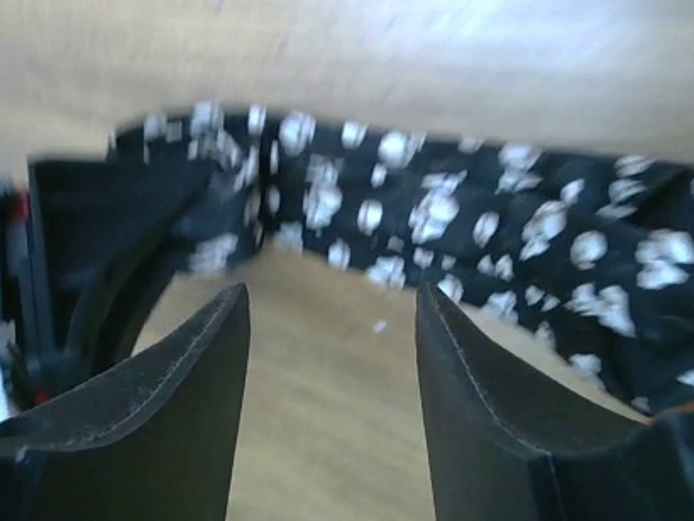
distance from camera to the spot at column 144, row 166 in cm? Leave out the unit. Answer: 29.9
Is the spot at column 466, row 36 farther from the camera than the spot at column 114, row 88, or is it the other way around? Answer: spot at column 114, row 88
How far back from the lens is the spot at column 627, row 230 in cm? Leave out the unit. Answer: 20.9
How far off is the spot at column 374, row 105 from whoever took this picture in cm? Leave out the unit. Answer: 29.0
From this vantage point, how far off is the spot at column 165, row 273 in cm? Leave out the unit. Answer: 30.9
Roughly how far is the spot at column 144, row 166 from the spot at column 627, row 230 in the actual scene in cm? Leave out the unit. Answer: 20.5
